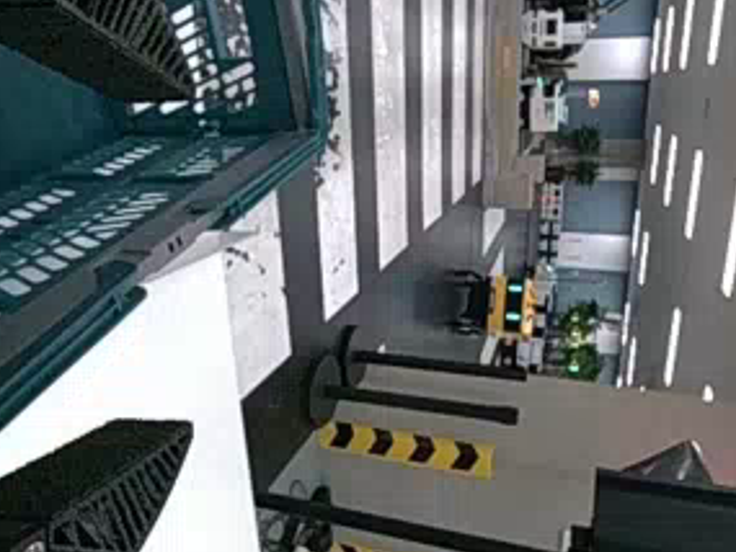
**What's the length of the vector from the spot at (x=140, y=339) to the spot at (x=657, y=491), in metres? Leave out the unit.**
1.493

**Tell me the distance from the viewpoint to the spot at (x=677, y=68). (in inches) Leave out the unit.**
364.2

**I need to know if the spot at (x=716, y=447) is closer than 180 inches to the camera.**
yep

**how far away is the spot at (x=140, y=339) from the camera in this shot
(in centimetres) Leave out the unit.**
44.0

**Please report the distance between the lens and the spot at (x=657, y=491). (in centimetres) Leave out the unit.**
146.3

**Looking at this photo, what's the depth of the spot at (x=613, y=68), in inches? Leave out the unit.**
495.3

